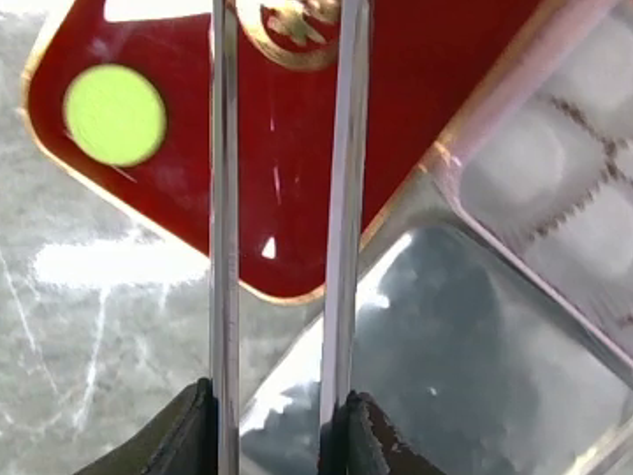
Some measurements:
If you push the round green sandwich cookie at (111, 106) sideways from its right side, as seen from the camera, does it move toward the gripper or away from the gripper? away from the gripper
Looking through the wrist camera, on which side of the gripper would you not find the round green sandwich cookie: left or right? right
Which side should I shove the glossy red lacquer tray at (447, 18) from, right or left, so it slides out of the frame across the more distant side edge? right
